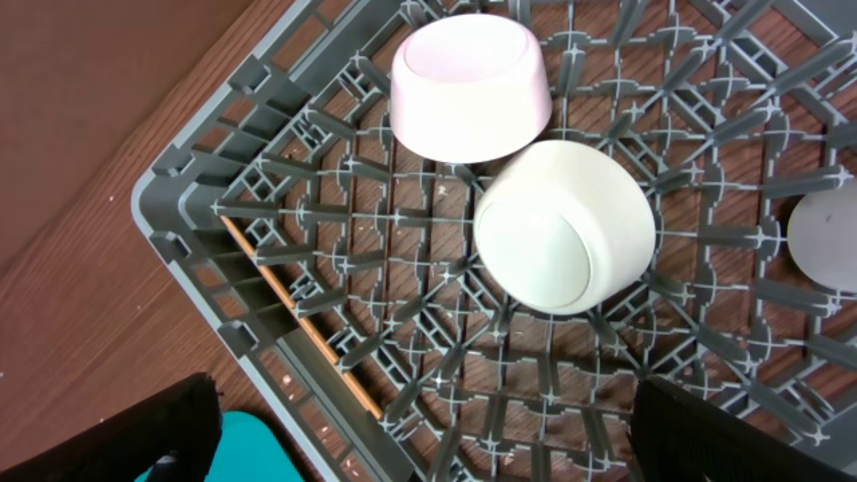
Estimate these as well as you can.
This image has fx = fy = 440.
**Give me the range from the camera to the white bowl at (564,221). (Unit: m) Answer in JSON.**
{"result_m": 0.248}

**Q: in the gripper's own frame, how should the end effector translate to align with the pink bowl at (472,91), in m? Answer in JSON. Positive means left and down.**
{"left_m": -0.027, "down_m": -0.043}

**Is the dish rack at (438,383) right of the gripper or left of it? Answer in JSON.**
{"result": "right"}

**how far the thin wooden stick from gripper fingers
(Unit: m) Answer in JSON.**
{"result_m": 0.312}

**For the white bowl at (564,221), what's the left/right correction for the gripper, in m? Answer in JSON. Positive means left.**
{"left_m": -0.079}

